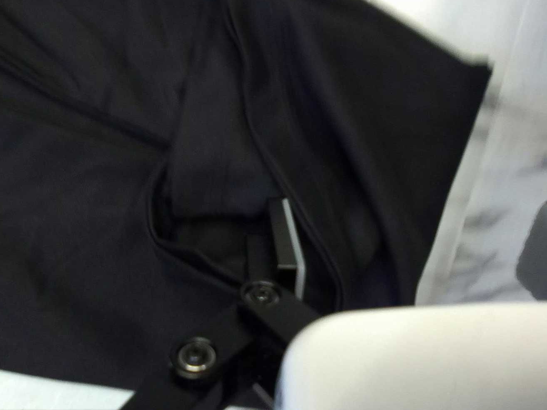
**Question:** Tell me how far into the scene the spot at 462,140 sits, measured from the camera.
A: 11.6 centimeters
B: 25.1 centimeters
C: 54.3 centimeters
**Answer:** B

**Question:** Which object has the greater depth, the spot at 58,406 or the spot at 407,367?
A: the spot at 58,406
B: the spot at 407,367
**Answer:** A

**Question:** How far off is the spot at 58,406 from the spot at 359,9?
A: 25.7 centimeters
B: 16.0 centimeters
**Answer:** A

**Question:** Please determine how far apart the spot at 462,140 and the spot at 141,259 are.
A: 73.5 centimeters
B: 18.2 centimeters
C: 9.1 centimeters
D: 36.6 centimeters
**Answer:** B

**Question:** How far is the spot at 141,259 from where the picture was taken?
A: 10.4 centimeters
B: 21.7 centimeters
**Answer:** B

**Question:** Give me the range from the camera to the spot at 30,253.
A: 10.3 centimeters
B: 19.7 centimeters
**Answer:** B

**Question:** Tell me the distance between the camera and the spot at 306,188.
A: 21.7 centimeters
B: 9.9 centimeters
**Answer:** A

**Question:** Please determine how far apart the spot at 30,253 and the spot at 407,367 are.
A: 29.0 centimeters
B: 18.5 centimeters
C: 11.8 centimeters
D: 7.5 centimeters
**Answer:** B

